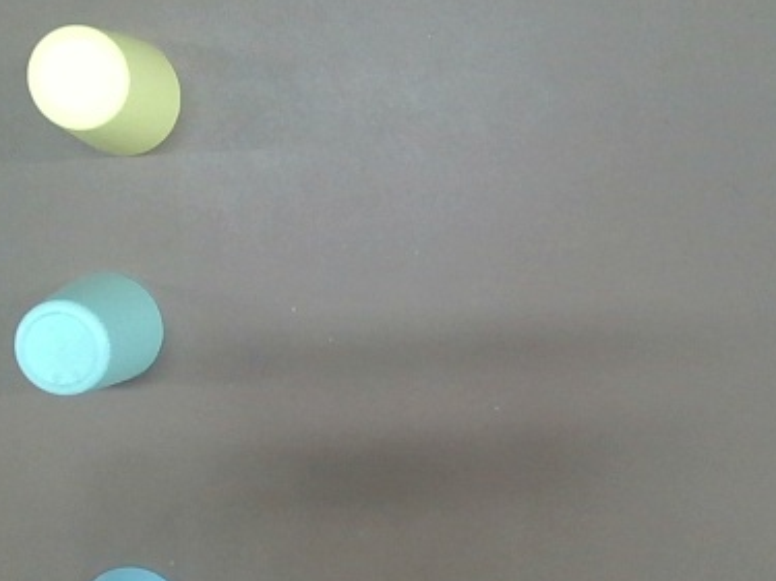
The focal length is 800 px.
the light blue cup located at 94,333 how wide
6.2 cm

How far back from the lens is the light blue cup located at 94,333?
45.9 cm

